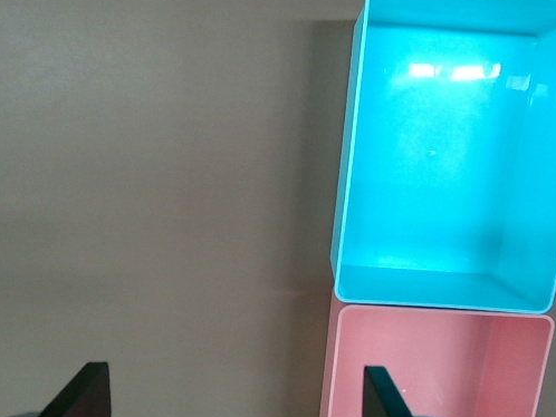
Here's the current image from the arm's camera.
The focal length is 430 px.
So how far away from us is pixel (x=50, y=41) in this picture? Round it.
20 inches
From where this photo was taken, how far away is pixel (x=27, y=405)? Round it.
23 inches
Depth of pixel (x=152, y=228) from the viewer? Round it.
21 inches
